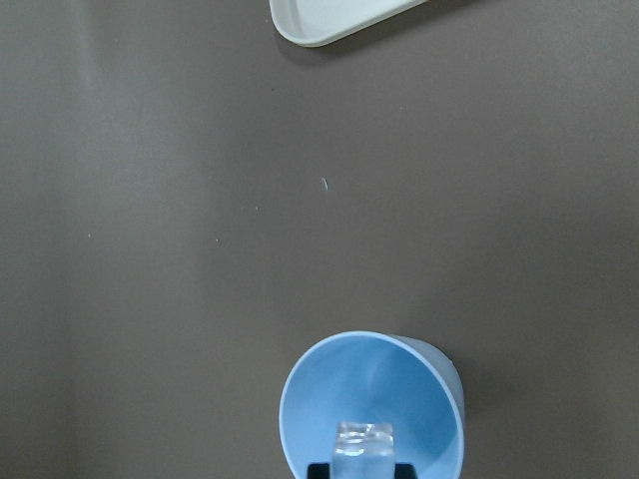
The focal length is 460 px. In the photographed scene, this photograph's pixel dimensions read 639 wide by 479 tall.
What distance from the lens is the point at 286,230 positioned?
0.992 feet

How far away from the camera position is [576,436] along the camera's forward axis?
0.224 m

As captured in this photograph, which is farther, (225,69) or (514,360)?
(225,69)

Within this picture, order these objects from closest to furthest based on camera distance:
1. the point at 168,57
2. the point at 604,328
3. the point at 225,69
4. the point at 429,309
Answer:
the point at 604,328 → the point at 429,309 → the point at 225,69 → the point at 168,57

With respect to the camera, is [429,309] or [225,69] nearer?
[429,309]

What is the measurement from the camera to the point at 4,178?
429mm

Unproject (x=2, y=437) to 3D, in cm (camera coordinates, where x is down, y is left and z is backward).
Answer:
(17.0, 27.2, -39.1)

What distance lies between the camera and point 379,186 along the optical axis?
279mm

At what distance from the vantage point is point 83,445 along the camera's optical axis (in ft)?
1.157

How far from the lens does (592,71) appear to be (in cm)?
23.9

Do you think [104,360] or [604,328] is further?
[104,360]

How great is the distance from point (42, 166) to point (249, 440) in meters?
0.301

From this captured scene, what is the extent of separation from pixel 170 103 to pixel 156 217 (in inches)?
3.49

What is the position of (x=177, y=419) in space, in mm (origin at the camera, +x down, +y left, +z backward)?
(126, 100, -320)

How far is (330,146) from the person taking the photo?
0.971 feet

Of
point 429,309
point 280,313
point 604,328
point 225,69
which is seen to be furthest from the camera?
point 225,69

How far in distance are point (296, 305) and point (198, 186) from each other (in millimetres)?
117

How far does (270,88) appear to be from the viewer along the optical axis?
0.320m

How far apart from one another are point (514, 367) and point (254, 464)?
17.1 cm

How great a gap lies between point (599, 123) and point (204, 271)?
255 millimetres

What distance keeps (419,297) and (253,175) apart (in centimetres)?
14.0

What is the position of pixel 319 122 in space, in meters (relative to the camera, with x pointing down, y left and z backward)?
(-0.076, 0.001, -0.301)

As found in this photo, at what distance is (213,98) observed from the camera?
1.111 ft
